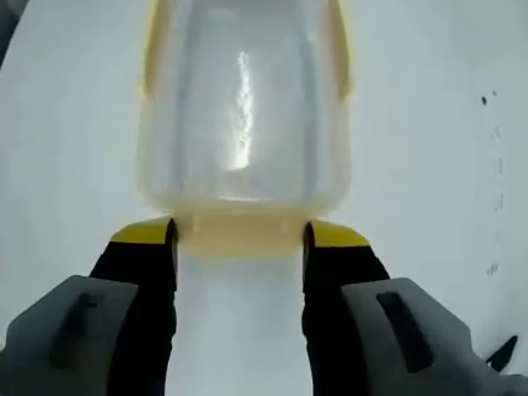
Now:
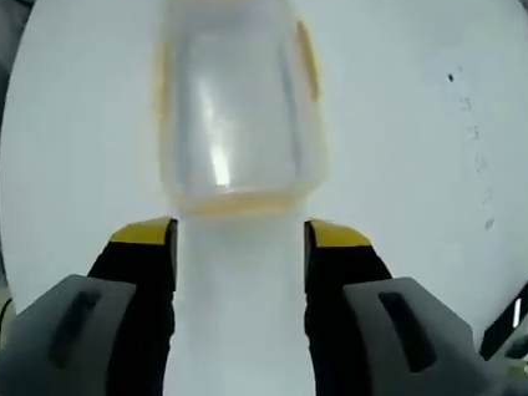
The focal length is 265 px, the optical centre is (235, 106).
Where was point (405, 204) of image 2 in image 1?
[415, 236]
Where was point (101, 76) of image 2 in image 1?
[104, 40]
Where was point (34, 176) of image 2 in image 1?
[19, 137]
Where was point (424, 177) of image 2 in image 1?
[440, 208]
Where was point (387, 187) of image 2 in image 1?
[400, 213]
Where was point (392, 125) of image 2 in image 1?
[418, 143]
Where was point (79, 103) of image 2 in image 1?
[76, 66]
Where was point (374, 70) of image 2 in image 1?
[407, 78]
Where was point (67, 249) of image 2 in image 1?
[39, 220]
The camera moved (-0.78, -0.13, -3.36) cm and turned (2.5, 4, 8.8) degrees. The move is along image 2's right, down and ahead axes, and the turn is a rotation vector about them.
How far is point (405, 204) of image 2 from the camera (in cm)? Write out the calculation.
In image 1: (415, 236)
Lens distortion: too large to triangulate
Depth ~ 21.4 cm
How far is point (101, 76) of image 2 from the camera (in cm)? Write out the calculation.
In image 1: (104, 40)
Lens distortion: too large to triangulate
Depth ~ 25.6 cm
